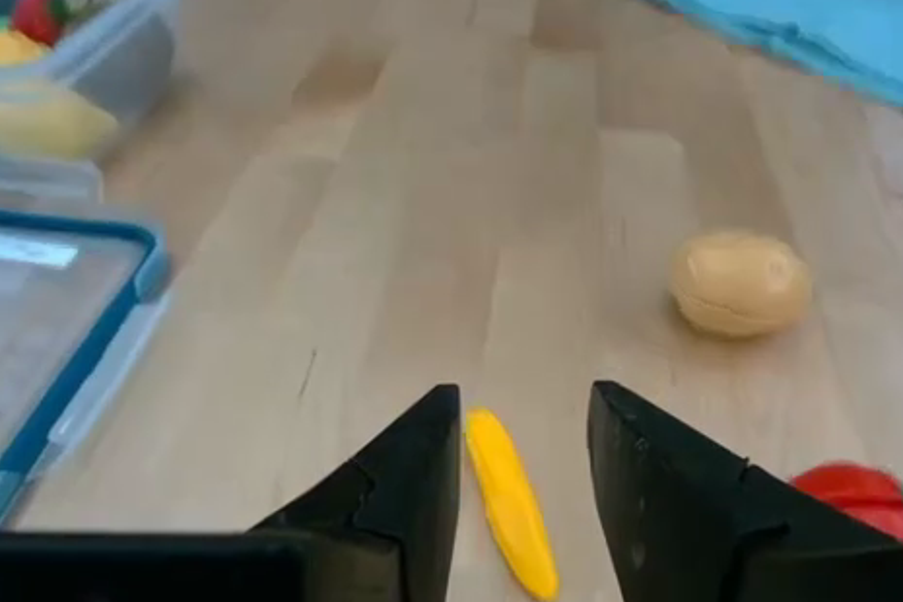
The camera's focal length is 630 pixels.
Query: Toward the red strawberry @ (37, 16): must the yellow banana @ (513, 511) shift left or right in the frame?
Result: left
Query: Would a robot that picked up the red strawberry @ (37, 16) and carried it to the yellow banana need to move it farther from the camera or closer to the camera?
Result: closer
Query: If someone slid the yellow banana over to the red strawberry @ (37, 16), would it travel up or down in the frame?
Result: up
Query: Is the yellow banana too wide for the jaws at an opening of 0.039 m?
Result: no
